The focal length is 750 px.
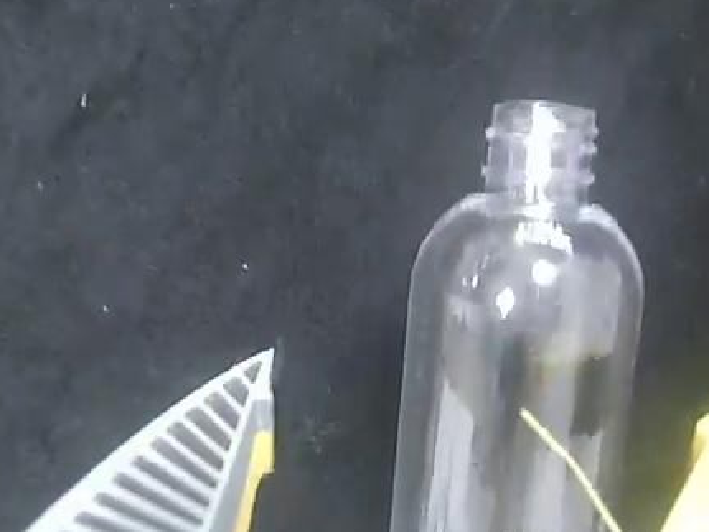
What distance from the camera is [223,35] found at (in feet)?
0.489

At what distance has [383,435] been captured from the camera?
0.535ft

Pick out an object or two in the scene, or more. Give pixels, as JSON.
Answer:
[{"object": "uncapped bottle", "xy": [520, 295]}]

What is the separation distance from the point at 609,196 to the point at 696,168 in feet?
0.061

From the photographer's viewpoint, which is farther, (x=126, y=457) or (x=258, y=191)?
(x=258, y=191)

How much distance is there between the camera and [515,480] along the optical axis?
0.116 meters

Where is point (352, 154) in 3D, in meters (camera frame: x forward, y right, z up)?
(0.153, -0.001, 0.023)

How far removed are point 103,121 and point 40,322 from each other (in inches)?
1.73

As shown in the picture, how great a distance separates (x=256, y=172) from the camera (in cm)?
15.3

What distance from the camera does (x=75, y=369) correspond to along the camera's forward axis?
159 mm

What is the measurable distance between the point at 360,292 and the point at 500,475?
0.054 metres

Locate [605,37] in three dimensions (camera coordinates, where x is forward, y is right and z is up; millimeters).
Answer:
(150, 50, 46)

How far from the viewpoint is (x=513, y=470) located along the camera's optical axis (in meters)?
0.116

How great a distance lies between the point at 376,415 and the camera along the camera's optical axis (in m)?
0.162

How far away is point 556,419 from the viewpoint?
0.115 m

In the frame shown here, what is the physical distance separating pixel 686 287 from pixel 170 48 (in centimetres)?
11.7

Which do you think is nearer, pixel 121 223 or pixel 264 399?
pixel 264 399
